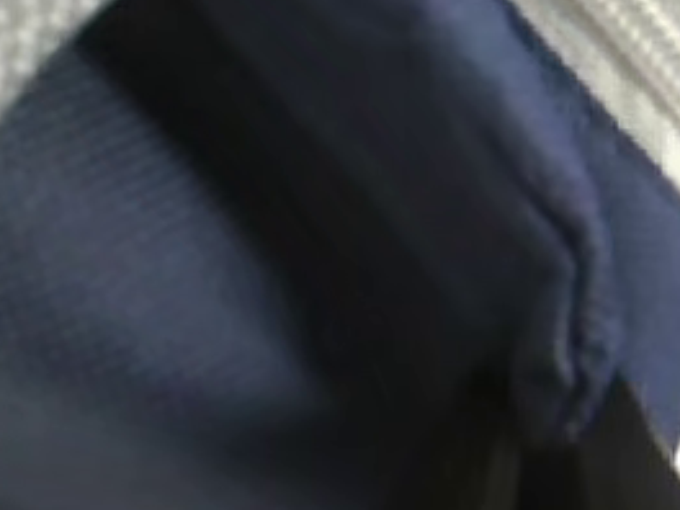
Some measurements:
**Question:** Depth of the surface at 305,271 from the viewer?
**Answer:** roughly 12.6 cm

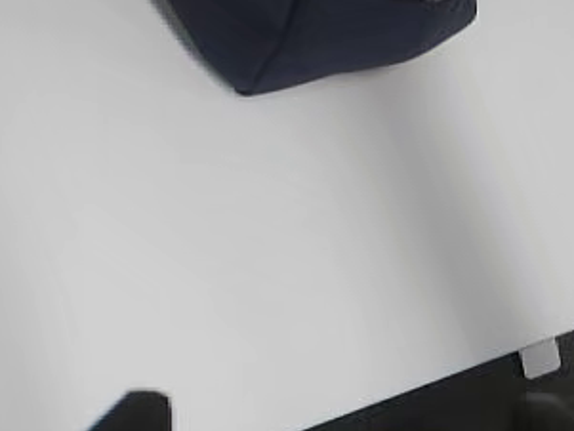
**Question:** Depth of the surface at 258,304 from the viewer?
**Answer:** roughly 39.6 cm

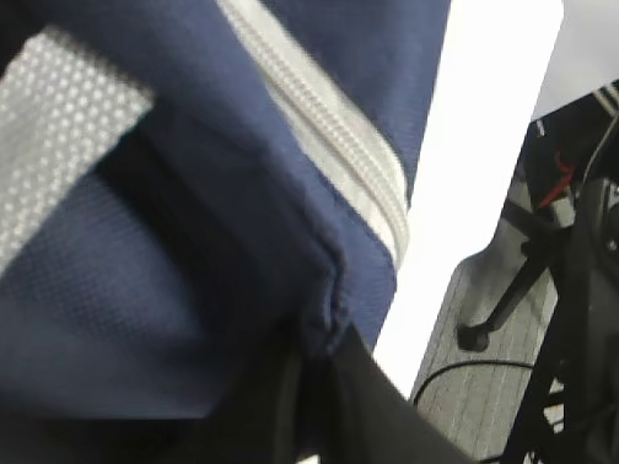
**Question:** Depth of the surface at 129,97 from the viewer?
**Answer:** roughly 10.4 cm

